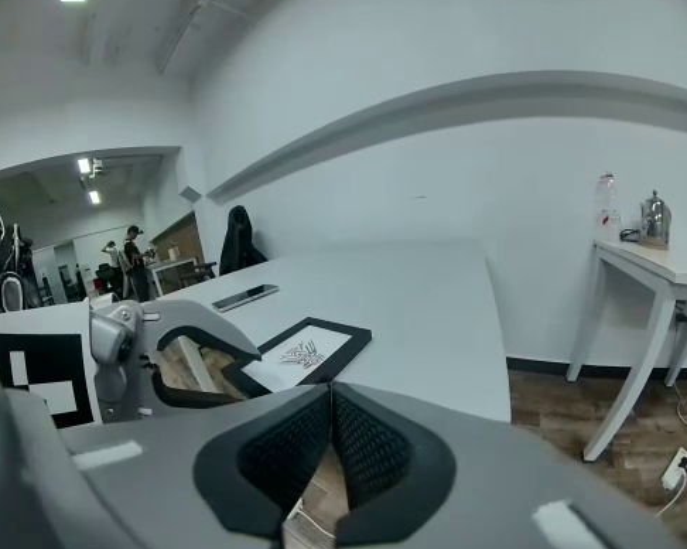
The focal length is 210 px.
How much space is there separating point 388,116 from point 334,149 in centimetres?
38.9

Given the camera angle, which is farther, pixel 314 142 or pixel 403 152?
pixel 314 142

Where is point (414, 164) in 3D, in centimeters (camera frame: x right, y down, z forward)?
(37.4, -57.3, 102.6)

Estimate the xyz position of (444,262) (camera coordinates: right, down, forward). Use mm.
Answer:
(303, -37, 610)

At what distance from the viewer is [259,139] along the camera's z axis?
1.384 m

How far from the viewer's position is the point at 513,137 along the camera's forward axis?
73.1 cm

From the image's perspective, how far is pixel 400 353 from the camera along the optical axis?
0.236m

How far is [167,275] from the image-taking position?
4.177 metres

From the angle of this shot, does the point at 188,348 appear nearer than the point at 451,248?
Yes

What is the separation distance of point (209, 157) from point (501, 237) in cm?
255.1

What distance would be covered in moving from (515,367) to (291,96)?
2.155m

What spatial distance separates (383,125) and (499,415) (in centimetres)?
131.2

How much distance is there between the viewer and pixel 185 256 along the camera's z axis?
10.890 feet

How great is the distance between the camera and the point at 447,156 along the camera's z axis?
926 millimetres

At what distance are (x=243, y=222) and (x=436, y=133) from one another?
4.764 ft

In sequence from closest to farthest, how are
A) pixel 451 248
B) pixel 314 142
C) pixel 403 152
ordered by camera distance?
pixel 451 248 < pixel 403 152 < pixel 314 142

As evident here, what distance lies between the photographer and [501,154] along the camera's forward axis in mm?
788

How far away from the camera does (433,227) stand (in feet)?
3.502

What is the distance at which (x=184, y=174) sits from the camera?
6.320 feet

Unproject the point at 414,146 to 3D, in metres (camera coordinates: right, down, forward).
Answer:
(0.373, -0.667, 0.997)

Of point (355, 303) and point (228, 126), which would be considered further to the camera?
point (228, 126)

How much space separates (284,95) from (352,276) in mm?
1389

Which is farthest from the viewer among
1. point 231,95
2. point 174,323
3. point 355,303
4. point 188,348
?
point 231,95
